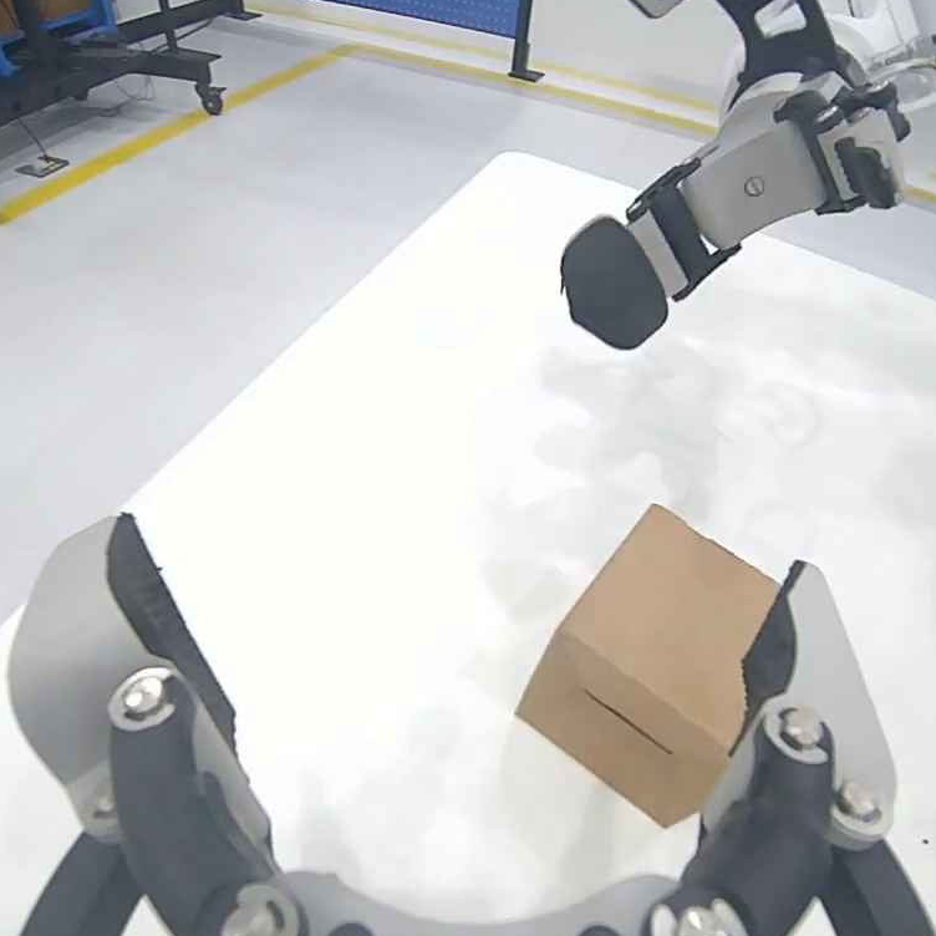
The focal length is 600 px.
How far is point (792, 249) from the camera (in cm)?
60.5
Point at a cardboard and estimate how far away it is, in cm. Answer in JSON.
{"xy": [634, 687], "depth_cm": 20.5}
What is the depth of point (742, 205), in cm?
25.1
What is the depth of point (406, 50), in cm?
279.0
